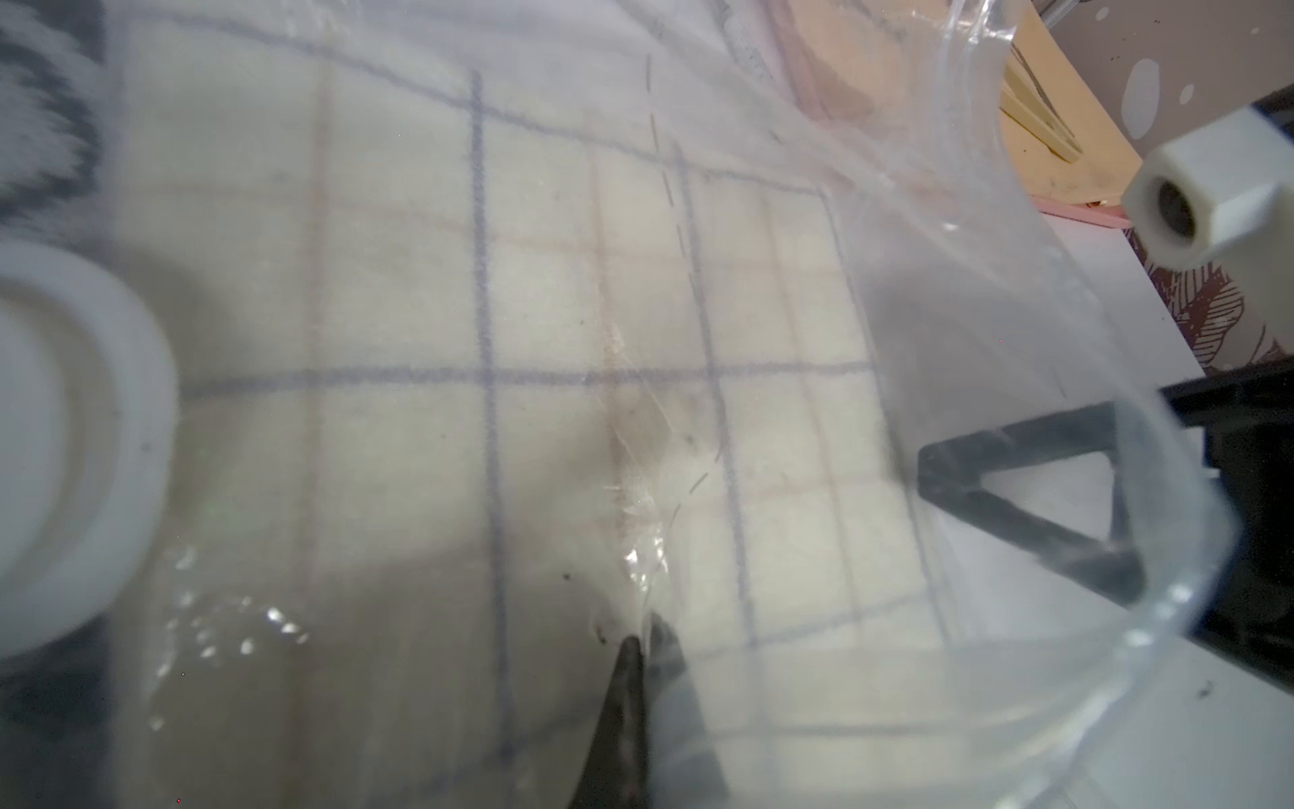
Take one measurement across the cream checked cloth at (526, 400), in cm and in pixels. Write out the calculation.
True size ≈ 17.1 cm
Edge pixels: (183, 405), (877, 396)
Size in pixels = √((877 - 183)² + (405 - 396)²) = 694 px
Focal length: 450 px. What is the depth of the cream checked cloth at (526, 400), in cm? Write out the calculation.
Depth = focal length × true size / size in pixels = 450 × 17.1 / 694 = 11.1 cm
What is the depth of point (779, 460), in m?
0.127
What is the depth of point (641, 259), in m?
0.126
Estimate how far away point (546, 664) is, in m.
0.091
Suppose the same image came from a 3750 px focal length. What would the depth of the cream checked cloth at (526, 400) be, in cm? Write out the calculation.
Depth = focal length × true size / size in pixels = 3750 × 17.1 / 694 = 92.4 cm
